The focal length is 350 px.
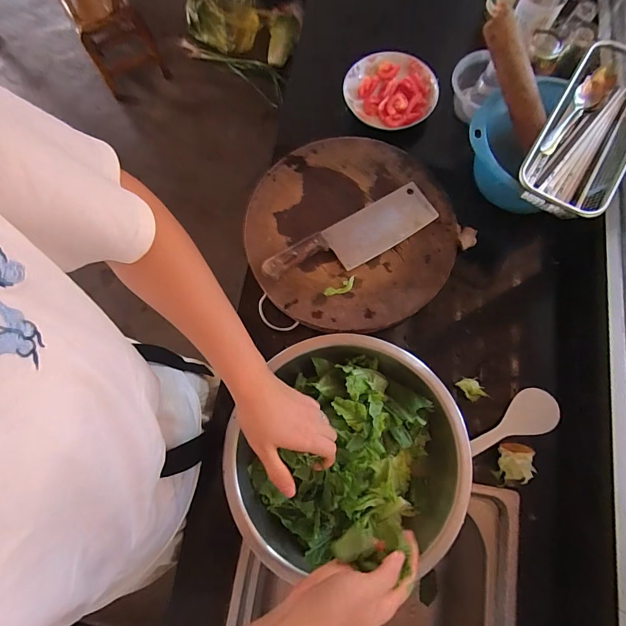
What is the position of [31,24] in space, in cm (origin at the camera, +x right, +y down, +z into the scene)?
(-138.4, -141.8, 174.4)

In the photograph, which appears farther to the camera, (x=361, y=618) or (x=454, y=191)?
(x=454, y=191)

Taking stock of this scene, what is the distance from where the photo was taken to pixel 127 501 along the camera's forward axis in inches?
12.72

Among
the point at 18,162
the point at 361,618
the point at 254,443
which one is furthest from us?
the point at 254,443

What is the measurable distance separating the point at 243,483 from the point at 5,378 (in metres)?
0.371

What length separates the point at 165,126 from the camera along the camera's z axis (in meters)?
1.701

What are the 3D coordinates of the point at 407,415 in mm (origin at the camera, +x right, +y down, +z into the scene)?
(131, 142, 490)

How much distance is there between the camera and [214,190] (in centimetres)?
172.0

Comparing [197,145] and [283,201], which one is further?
[197,145]

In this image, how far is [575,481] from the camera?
66.9 centimetres

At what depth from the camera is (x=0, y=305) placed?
7.71 inches

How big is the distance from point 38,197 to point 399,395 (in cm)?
47.3

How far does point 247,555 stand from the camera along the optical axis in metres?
0.534

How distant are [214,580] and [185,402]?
0.432 m

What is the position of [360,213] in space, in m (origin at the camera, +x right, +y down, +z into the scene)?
(0.079, -0.167, 0.596)

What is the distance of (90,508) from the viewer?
272 millimetres

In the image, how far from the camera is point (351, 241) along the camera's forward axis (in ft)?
1.914

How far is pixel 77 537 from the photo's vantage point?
10.36 inches

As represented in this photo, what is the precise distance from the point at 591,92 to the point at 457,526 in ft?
2.168

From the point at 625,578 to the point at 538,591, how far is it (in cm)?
18.6

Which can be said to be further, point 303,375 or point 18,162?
point 303,375

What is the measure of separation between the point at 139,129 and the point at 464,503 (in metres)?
1.992

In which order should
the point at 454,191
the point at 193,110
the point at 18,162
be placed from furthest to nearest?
1. the point at 193,110
2. the point at 454,191
3. the point at 18,162
